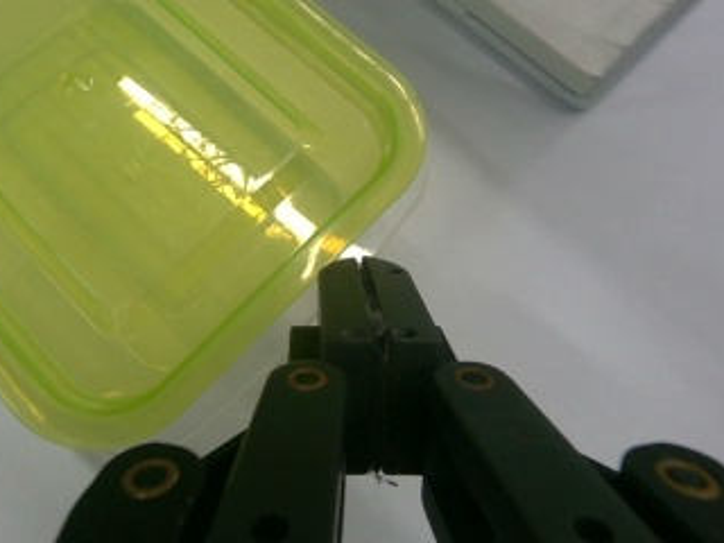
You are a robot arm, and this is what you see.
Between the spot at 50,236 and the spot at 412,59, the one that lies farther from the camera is the spot at 412,59.
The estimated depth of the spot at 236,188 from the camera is 16 cm.
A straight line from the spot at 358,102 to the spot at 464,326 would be 8 cm long.
